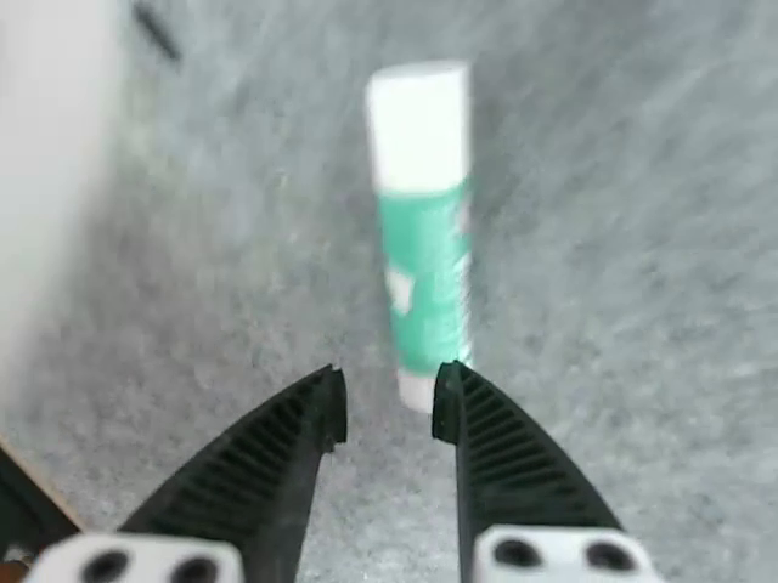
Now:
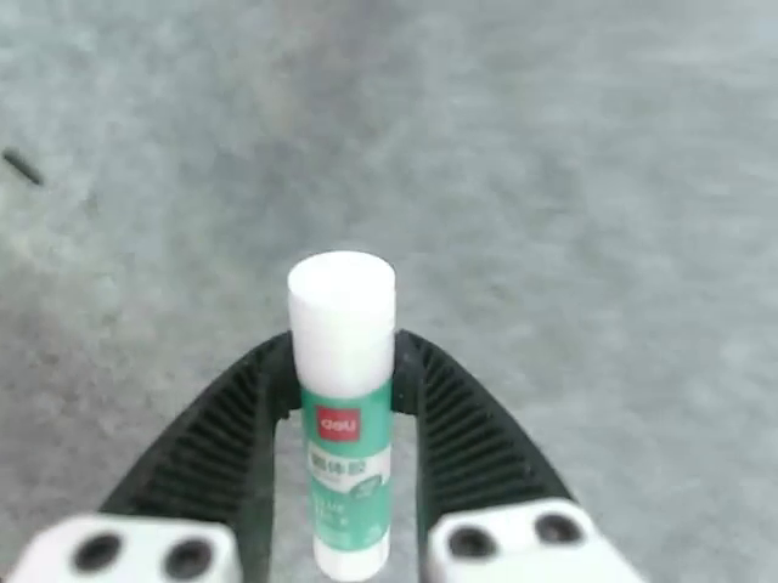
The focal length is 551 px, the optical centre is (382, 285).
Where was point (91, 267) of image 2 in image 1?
[220, 191]
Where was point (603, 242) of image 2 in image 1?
out of view
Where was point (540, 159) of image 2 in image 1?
out of view
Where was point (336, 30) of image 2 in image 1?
out of view
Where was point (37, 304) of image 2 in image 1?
[141, 223]
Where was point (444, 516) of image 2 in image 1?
on the gripper
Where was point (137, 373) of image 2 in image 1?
[253, 327]
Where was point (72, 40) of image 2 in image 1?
out of view
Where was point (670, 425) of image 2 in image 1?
out of view
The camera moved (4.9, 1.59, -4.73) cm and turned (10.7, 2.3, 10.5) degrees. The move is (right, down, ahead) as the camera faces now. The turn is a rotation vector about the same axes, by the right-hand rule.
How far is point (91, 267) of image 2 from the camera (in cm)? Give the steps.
In image 1: (220, 191)
Lens distortion: small
Corrected for the turn = (220, 191) rotated by (-10.7, -2.3, -10.5) degrees = (192, 327)
Parallax in x = 192 - 91 = 101 px
Pixels from centre = 192 - 382 = -190 px
Depth = (focal length × move right - pixels from centre × move ahead) / parallax = (551 × 4.9 - (-190) × (-4.73)) / 101 = (2699.9 - 898.7) / 101 = 1801.2 / 101 = 17.8 cm
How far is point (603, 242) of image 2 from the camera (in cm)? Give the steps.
In image 1: out of view, so can't triangulate
Depth ≈ 18.0 cm
